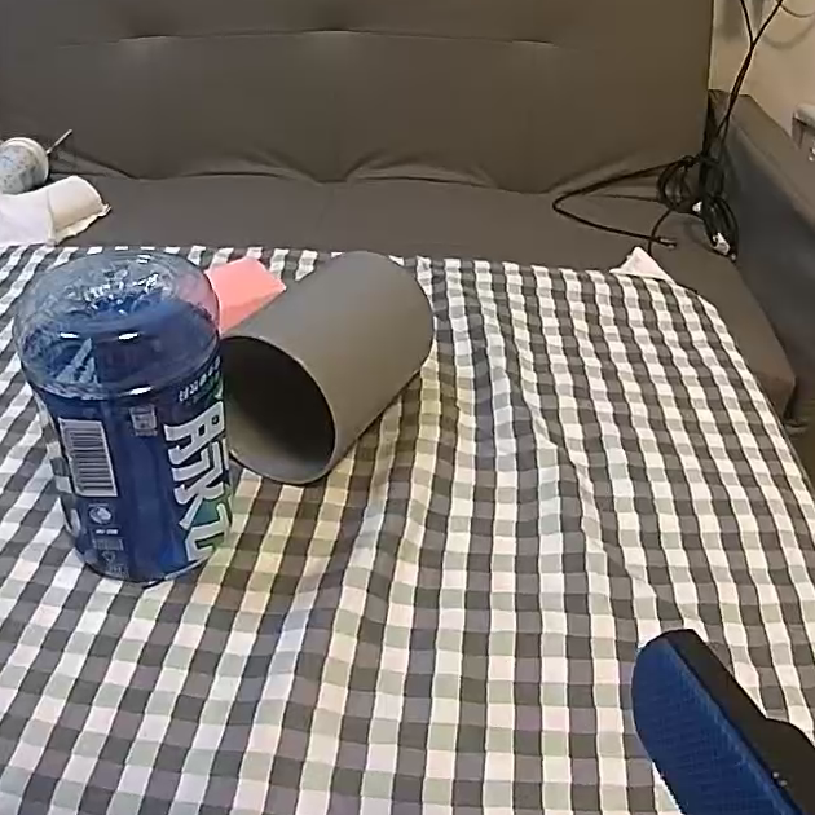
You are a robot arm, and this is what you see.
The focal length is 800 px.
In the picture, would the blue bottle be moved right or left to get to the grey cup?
right
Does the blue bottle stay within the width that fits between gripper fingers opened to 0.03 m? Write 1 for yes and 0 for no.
0
